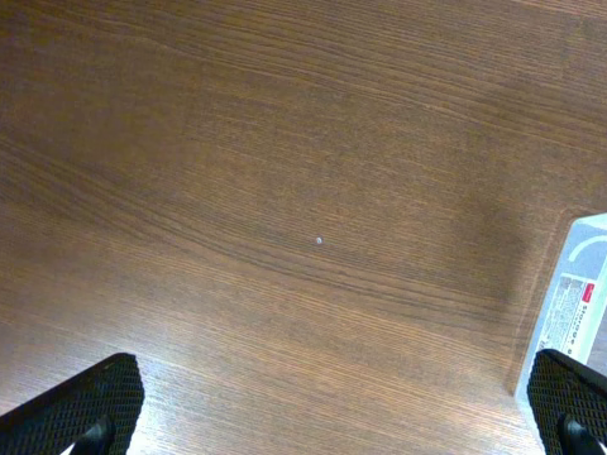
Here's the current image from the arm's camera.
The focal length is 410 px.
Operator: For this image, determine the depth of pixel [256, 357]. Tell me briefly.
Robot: Judging by eye, pixel [256, 357] is 14.4 in from the camera.
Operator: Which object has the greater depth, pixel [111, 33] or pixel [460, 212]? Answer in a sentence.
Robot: Of pixel [111, 33] and pixel [460, 212], the more distant from the viewpoint is pixel [111, 33].
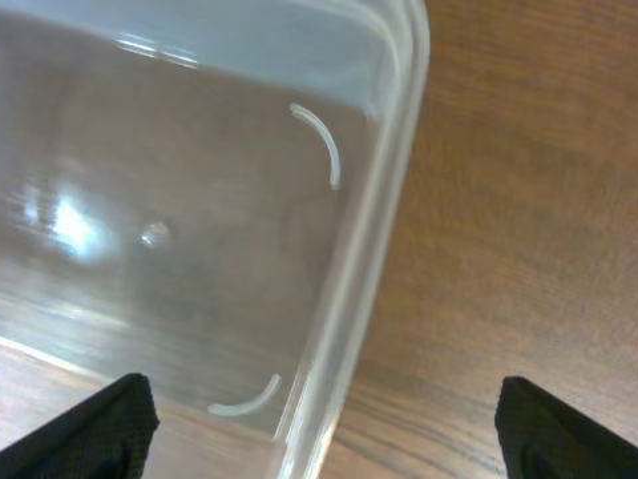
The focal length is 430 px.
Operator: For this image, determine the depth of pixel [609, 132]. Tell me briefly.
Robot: Judging by eye, pixel [609, 132] is 6.8 in from the camera.
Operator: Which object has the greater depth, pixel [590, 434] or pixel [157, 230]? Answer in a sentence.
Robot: Of pixel [590, 434] and pixel [157, 230], the more distant from the viewpoint is pixel [157, 230].
